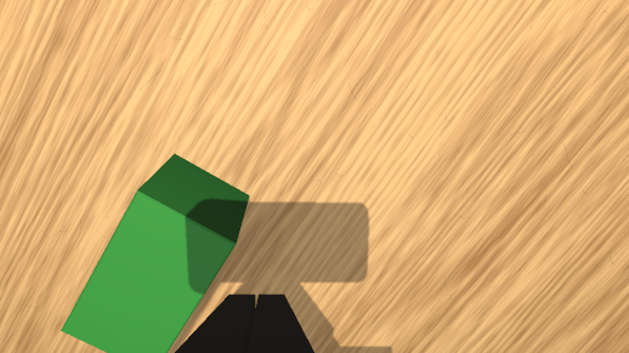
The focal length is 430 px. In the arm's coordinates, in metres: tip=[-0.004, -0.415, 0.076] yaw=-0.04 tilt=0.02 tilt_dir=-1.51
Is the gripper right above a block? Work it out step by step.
Block: at (158, 263)
Going straight down, the gripper lands at: (277, 161)
Gap right in the picture ~ -0.055 m
Gap up in the picture ~ -0.032 m
Picture right, in the arm's axes = (cos(yaw), sin(yaw)) = (cos(-0.04), sin(-0.04)) = (0.999, -0.040)
Picture up, in the arm's axes = (-sin(yaw), cos(yaw)) = (0.040, 0.999)
Move = gap right * picture right + gap up * picture up = -0.055 * (0.999, -0.040) + (-0.032) * (0.040, 0.999) = (-0.056, -0.030) m
Target = tip + move = (-0.004, -0.415) + (-0.056, -0.030) = (-0.060, -0.445) m
Distance to move = sqrt((-0.056)**2 + (-0.030)**2) = 0.064 m
Lined up (within 0.02 m)? 0.064 >= 0.02, so no
